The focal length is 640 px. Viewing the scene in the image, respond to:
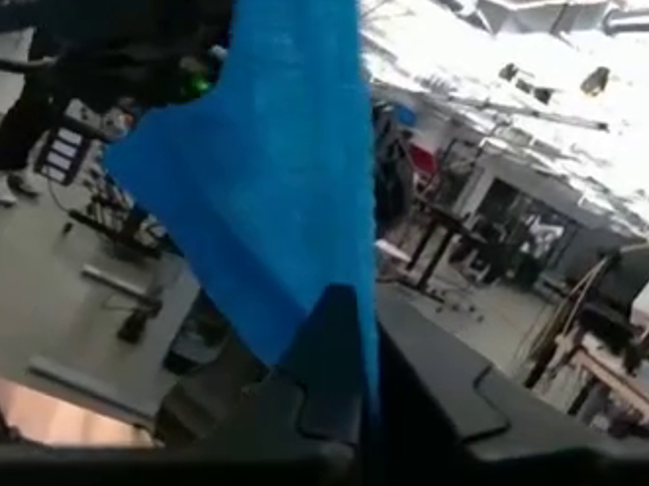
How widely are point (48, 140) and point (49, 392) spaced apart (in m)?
0.878

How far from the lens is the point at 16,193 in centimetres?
365.9

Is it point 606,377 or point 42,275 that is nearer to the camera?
point 42,275

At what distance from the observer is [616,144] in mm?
4968

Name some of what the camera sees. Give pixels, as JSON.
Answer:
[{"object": "flat band", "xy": [257, 120]}]

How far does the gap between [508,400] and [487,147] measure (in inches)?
215.63

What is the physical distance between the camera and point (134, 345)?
279.1 cm

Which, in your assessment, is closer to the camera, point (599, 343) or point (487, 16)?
point (599, 343)

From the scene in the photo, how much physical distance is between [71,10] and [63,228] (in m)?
3.685

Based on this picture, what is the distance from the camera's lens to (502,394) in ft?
0.225

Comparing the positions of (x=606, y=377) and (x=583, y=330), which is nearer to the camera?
(x=606, y=377)

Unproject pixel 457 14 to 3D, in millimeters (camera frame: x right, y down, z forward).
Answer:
(1125, -1940, 5313)

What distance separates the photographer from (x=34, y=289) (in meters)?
2.776

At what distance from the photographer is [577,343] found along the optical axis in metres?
3.951

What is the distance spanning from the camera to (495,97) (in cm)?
529.1

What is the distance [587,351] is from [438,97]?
2.557 metres

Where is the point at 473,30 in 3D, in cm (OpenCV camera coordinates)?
(125.1, -179.7, 529.7)

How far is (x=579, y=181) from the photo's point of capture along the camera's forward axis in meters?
5.071
